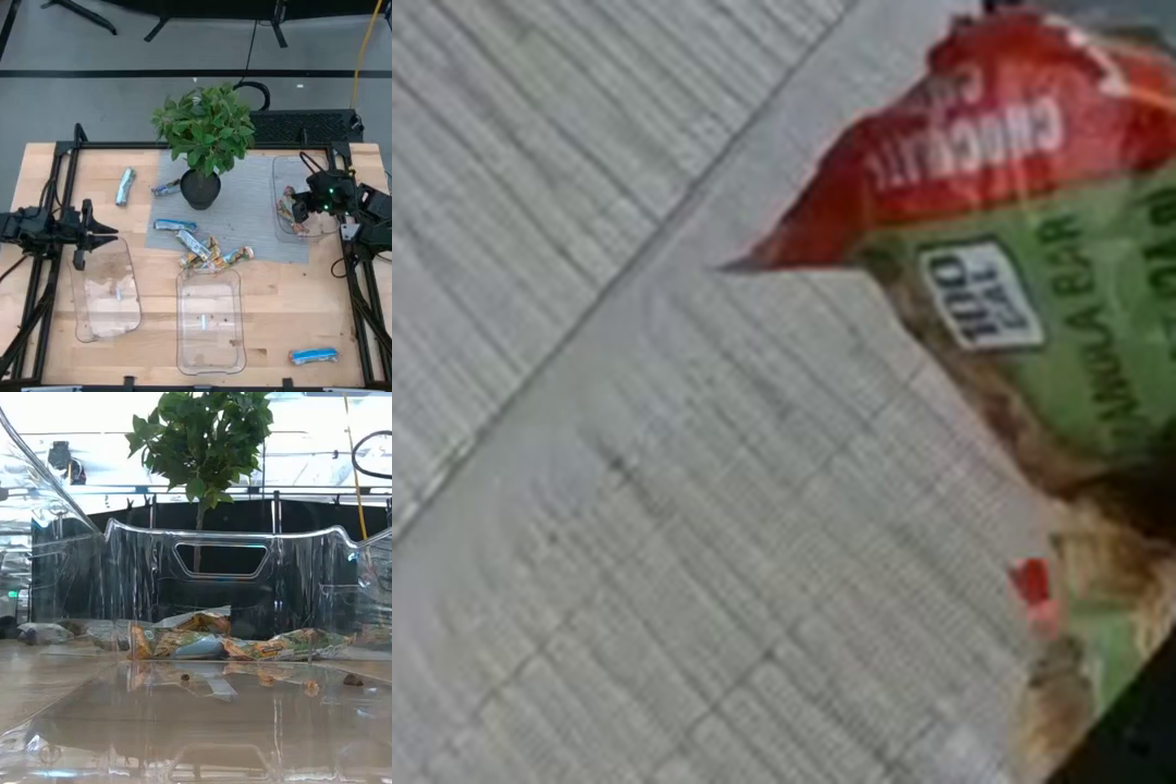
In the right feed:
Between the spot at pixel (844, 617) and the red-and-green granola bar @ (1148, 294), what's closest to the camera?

The red-and-green granola bar @ (1148, 294)

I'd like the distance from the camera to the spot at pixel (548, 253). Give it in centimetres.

27.6 cm

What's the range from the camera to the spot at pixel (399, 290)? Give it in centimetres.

28.5 cm

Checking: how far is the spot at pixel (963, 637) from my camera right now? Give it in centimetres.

21.6 cm

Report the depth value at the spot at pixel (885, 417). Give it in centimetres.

23.5 cm

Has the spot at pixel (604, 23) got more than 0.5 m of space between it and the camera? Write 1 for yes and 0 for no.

0

